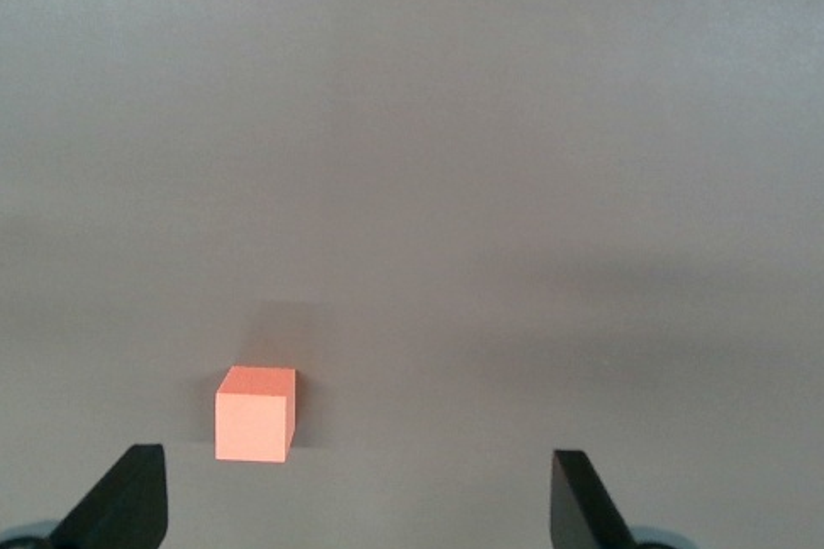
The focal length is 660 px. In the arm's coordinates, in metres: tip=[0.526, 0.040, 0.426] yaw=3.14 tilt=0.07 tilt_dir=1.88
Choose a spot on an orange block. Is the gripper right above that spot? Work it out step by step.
Orange block: at (255, 399)
Going straight down, the gripper lands at: (380, 202)
Gap right in the image ≈ -0.110 m
Gap up in the image ≈ -0.159 m
Image right, in the arm's axes = (cos(yaw), sin(yaw)) = (cos(3.14), sin(3.14)) = (-1.000, 0.002)
Image up, in the arm's axes = (-sin(yaw), cos(yaw)) = (-0.002, -1.000)
Move = gap right · image right + gap up · image up = -0.110 · (-1.000, 0.002) + (-0.159) · (-0.002, -1.000) = (0.110, 0.159) m
Goal = tip + move = (0.526, 0.040) + (0.110, 0.159) = (0.636, 0.199) m
Length of the move = √(0.110² + 0.159²) = 0.193 m
Lined up (within 0.02 m)? 0.193 ≥ 0.02, so no
